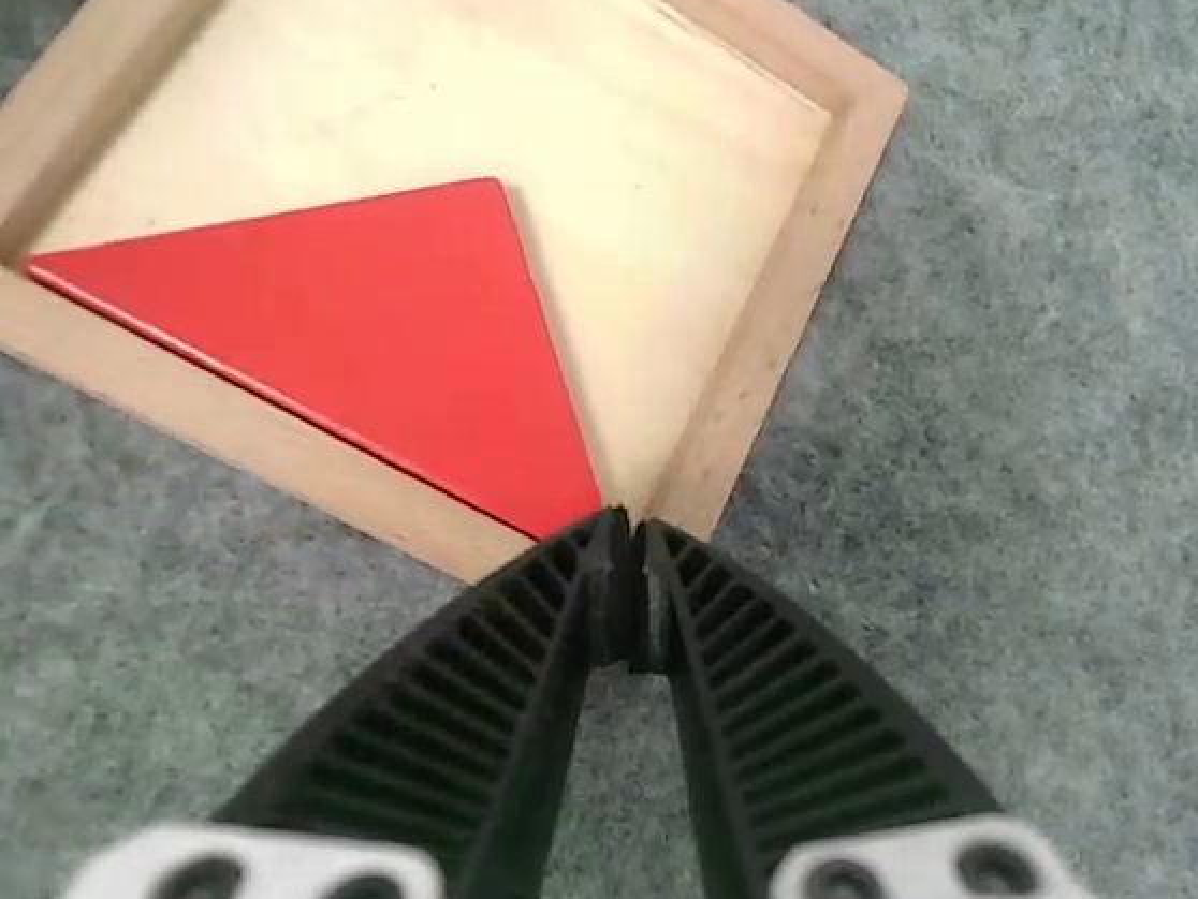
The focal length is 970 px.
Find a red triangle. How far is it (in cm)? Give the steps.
Position in the image: (344, 335)
Edge pixels: (298, 415), (416, 189)
Span in pixels = sqrt((416 - 298)^2 + (415 - 189)^2) = 255 px
Physical span: about 4.1 cm
Depth = focal length * physical span / span in pixels = 970 * 4.1 / 255 = 15.6 cm
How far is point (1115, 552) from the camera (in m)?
0.196
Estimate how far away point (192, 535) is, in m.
0.143
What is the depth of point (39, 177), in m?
0.138
